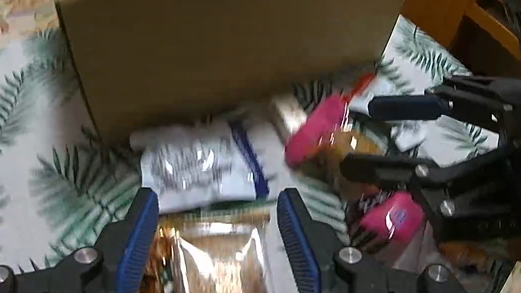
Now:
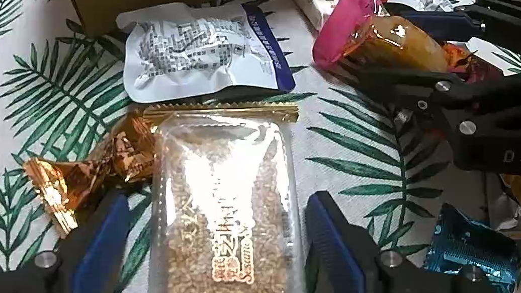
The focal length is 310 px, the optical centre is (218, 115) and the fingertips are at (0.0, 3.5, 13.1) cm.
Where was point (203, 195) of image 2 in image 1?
[209, 280]
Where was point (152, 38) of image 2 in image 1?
[161, 159]
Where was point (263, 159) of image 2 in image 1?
[247, 252]
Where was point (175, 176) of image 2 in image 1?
[188, 269]
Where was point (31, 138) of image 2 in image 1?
[66, 232]
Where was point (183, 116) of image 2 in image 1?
[190, 227]
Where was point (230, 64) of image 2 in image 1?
[220, 180]
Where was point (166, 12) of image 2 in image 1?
[169, 133]
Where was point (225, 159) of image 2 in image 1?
[220, 254]
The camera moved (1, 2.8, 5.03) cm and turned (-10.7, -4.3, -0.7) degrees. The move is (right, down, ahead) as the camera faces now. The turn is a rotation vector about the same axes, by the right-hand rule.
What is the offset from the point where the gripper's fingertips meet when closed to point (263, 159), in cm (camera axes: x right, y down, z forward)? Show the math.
Match in image 1: (247, 252)
Lens distortion: too large to triangulate
Depth by eye ≈ 11.6 cm
Right of the camera = (x − centre x) × depth ÷ focal length = (263 − 218) × 11.6 ÷ 310 = 1.7 cm
Down from the camera = (y − centre y) × depth ÷ focal length = (159 − 115) × 11.6 ÷ 310 = 1.6 cm
From the fingertips = (right, down, depth) − fingertips = (1.7, 1.6, 11.6) − (0.0, 3.5, 13.1) = (1.7, -1.9, -1.5) cm
Between the fingers? no
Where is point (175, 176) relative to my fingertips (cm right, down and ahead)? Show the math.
Match in image 1: (188, 269)
Lens distortion: too large to triangulate
Depth by eye ≈ 11.1 cm
Right of the camera = (x − centre x) × depth ÷ focal length = (175 − 218) × 11.1 ÷ 310 = -1.5 cm
Down from the camera = (y − centre y) × depth ÷ focal length = (176 − 115) × 11.1 ÷ 310 = 2.2 cm
From the fingertips = (right, down, depth) − fingertips = (-1.5, 2.2, 11.1) − (0.0, 3.5, 13.1) = (-1.5, -1.3, -2.0) cm
Between the fingers? maybe
